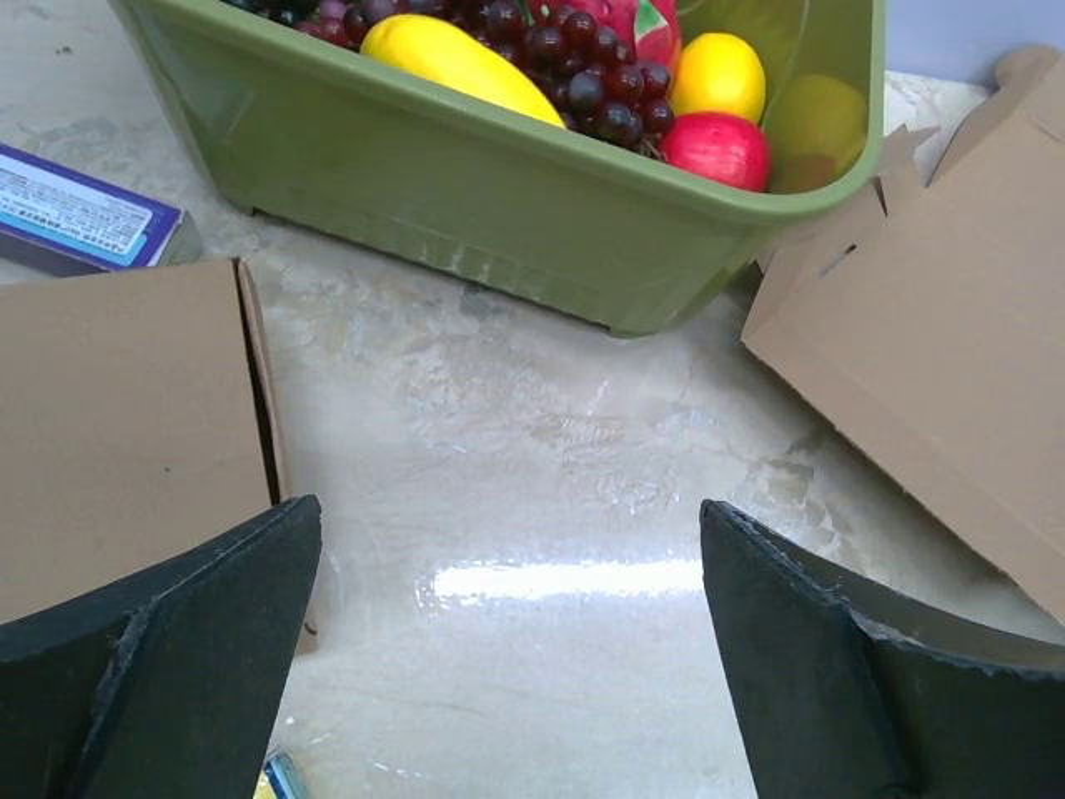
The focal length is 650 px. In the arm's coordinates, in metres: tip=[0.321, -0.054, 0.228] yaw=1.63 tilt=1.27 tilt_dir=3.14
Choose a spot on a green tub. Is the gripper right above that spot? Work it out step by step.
Green tub: pixel (326, 140)
Going straight down, the gripper lands at: (441, 613)
Error right in the picture ≈ -0.074 m
Error up in the picture ≈ 0.198 m
Picture right, in the arm's axes = (cos(yaw), sin(yaw)) = (cos(1.63), sin(1.63)) = (-0.059, 0.998)
Picture up, in the arm's axes = (-sin(yaw), cos(yaw)) = (-0.998, -0.059)
Move = error right × picture right + error up × picture up = -0.074 × (-0.059, 0.998) + 0.198 × (-0.998, -0.059) = (-0.193, -0.086) m
Target = tip + move = (0.321, -0.054) + (-0.193, -0.086) = (0.128, -0.140) m
Length of the move = √((-0.193)² + (-0.086)²) = 0.211 m
Lined up (within 0.02 m)? 0.211 ≥ 0.02, so no
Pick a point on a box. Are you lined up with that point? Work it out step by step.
Box: pixel (142, 450)
Going straight down, the gripper lands at: (441, 613)
Error right in the picture ≈ -0.137 m
Error up in the picture ≈ 0.057 m
Picture right, in the arm's axes = (cos(yaw), sin(yaw)) = (cos(1.63), sin(1.63)) = (-0.059, 0.998)
Picture up, in the arm's axes = (-sin(yaw), cos(yaw)) = (-0.998, -0.059)
Move = error right × picture right + error up × picture up = -0.137 × (-0.059, 0.998) + 0.057 × (-0.998, -0.059) = (-0.049, -0.140) m
Target = tip + move = (0.321, -0.054) + (-0.049, -0.140) = (0.272, -0.194) m
Length of the move = √((-0.049)² + (-0.140)²) = 0.148 m
Lined up (within 0.02 m)? 0.148 ≥ 0.02, so no
